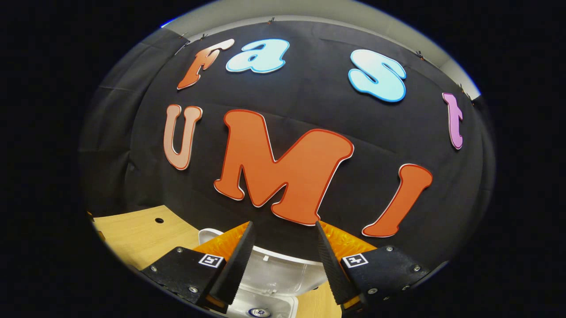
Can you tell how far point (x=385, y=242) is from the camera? 31.8 centimeters
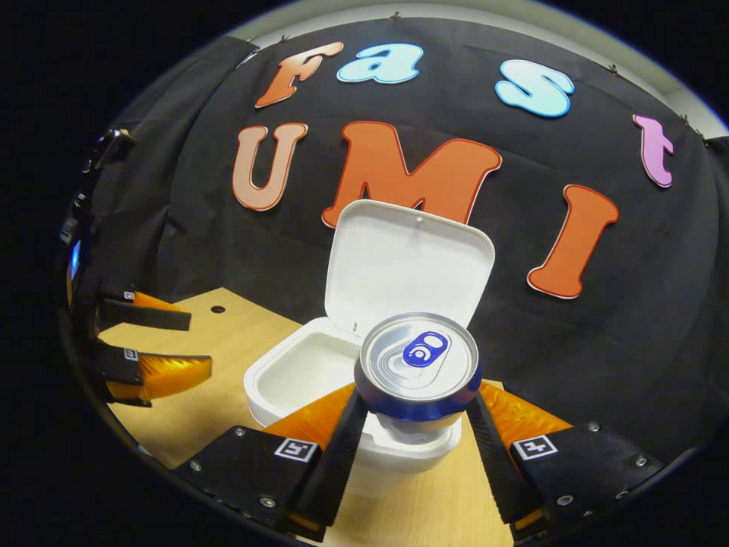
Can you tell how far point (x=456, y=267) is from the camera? 26.3 centimeters
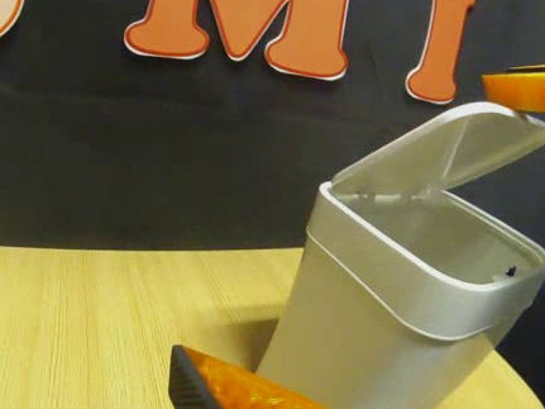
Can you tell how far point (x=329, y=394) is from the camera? 33.1 centimeters
